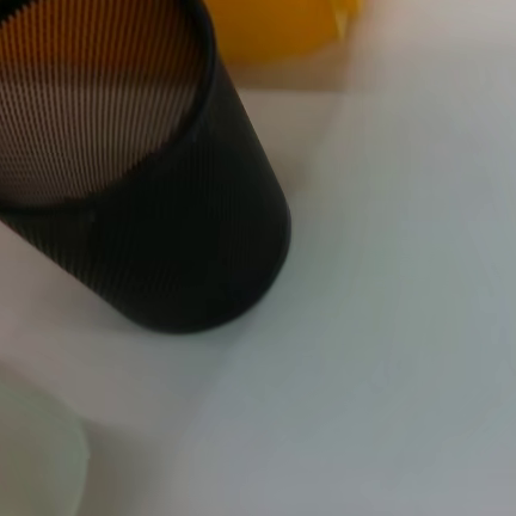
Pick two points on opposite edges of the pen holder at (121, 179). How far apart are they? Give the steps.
True size ≈ 7.8 cm
Edges: (44, 254), (211, 22)
Size in the image = sqrt((211 - 44)^2 + (254 - 22)^2) = 286 px
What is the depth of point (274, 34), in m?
0.282
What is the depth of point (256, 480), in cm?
24.5
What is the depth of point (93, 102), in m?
0.241
